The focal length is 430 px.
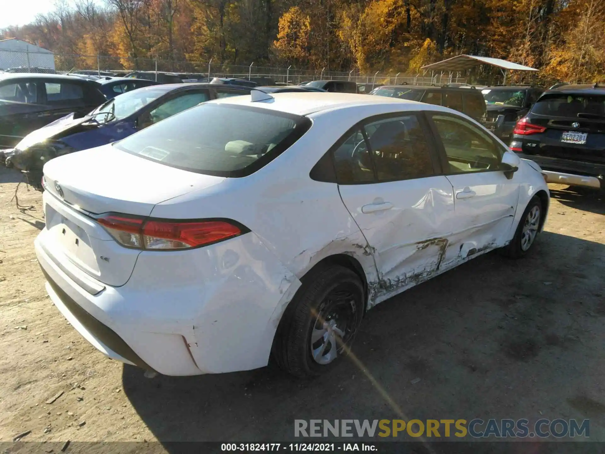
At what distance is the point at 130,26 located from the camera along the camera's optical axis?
48281mm

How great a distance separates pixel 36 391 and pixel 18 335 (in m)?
0.72

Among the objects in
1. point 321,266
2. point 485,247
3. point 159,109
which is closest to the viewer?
point 321,266

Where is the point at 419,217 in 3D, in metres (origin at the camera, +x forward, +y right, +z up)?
(3.19, 0.86, 0.07)

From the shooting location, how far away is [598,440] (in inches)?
95.4

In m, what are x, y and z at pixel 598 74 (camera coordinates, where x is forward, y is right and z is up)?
(27.25, 18.72, 9.65)

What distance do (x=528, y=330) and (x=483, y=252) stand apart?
94cm

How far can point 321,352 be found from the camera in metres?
2.75

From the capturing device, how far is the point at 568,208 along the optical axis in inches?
277

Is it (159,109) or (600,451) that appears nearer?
(600,451)

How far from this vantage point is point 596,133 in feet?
21.2

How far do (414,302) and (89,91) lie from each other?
804 centimetres

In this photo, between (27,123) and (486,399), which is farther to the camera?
(27,123)

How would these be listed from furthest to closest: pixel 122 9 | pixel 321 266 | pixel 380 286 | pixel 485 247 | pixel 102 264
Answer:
pixel 122 9
pixel 485 247
pixel 380 286
pixel 321 266
pixel 102 264

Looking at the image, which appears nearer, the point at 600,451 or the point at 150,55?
the point at 600,451

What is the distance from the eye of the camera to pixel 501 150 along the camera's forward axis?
4.17 m

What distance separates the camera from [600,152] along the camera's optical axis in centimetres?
640

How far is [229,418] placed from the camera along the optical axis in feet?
8.09

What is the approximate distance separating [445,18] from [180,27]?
96.4 ft

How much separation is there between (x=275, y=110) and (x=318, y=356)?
1642 mm

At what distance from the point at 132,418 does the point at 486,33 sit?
46312 mm

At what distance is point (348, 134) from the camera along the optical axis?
2.83m

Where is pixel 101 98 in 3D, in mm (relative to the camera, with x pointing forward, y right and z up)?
(8898, -4138, 2656)
